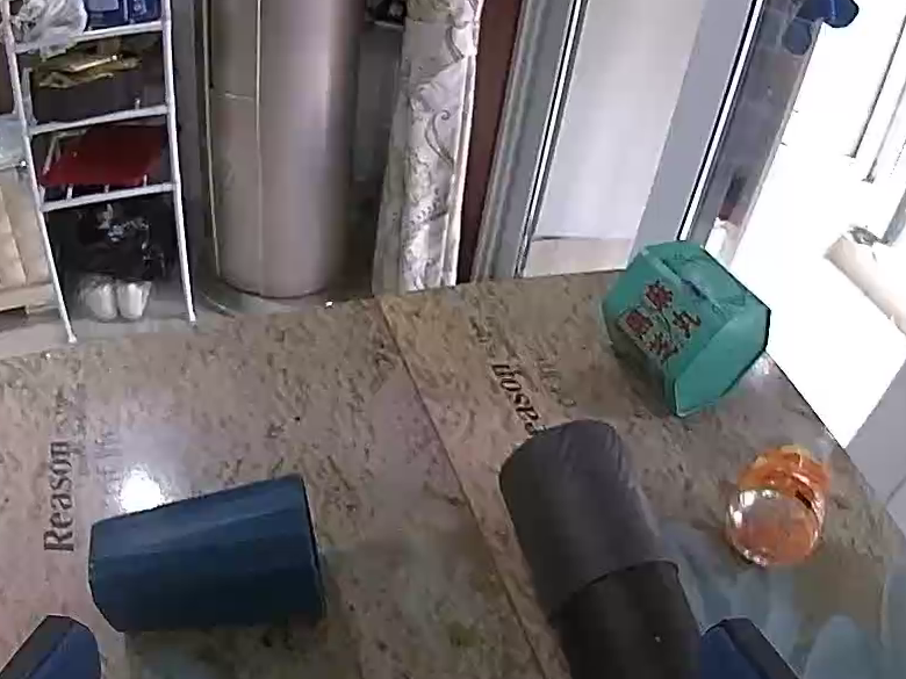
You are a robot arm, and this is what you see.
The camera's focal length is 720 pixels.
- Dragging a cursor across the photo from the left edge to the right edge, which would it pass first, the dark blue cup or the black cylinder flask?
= the dark blue cup
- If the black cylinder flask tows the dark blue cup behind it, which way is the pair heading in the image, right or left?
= right
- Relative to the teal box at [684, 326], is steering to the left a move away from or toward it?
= away from
